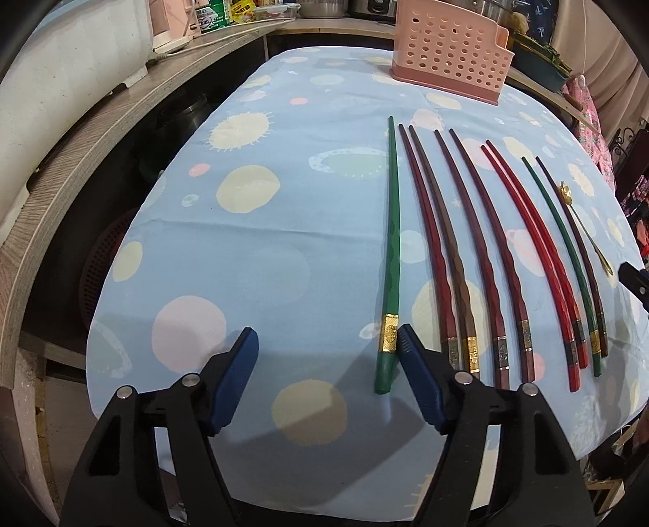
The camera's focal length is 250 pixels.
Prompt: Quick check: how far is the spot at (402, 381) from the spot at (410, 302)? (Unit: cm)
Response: 4.3 cm

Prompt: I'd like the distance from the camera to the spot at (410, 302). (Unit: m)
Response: 0.129 m

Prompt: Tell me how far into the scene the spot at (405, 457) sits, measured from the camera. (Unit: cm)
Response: 8.9 cm

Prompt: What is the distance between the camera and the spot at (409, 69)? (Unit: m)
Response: 0.262 m

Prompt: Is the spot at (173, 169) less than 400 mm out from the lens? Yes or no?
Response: Yes

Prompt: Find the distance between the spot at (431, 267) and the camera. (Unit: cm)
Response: 13.9 cm

